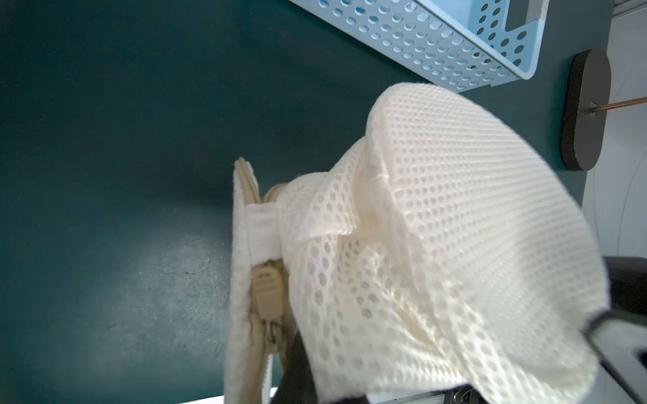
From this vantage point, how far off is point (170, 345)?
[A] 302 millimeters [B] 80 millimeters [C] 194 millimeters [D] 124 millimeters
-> [C] 194 millimeters
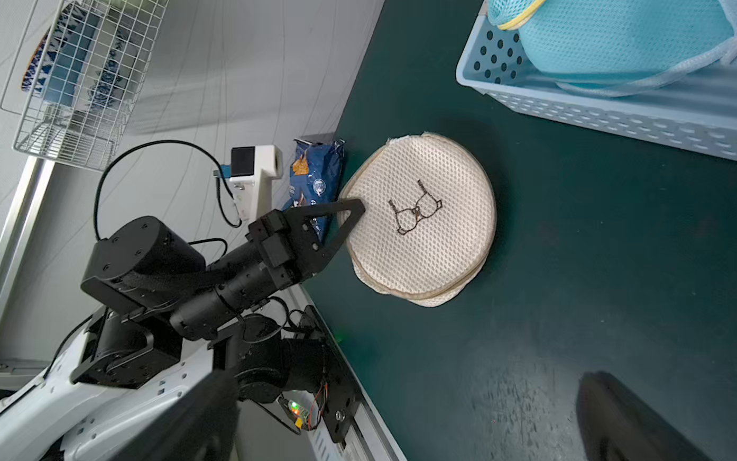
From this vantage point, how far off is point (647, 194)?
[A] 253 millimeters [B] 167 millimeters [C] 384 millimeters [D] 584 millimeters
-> [A] 253 millimeters
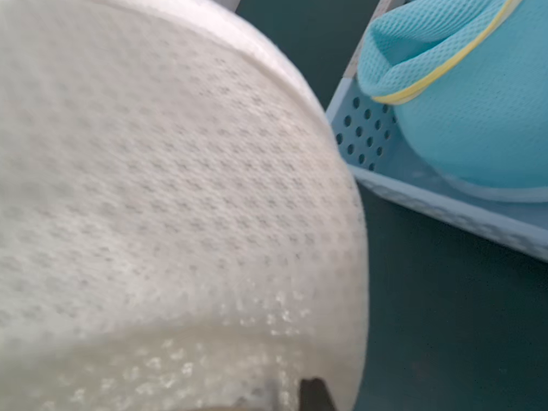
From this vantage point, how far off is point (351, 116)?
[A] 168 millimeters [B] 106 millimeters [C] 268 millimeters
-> [C] 268 millimeters
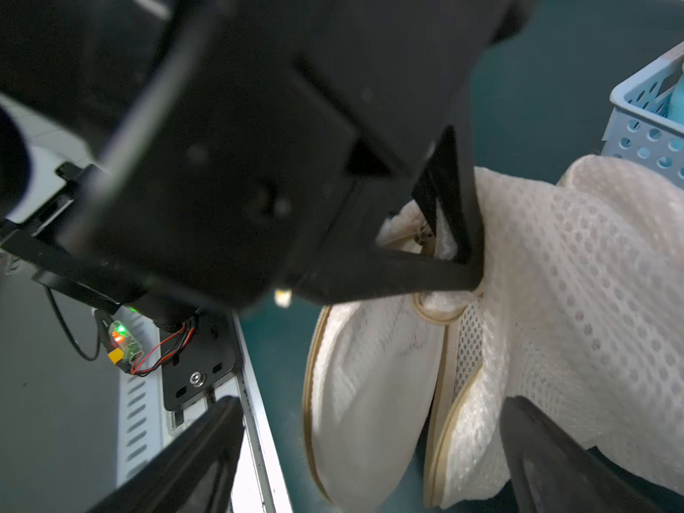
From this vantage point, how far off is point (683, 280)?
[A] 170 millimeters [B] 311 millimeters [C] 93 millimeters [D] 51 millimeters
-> [C] 93 millimeters
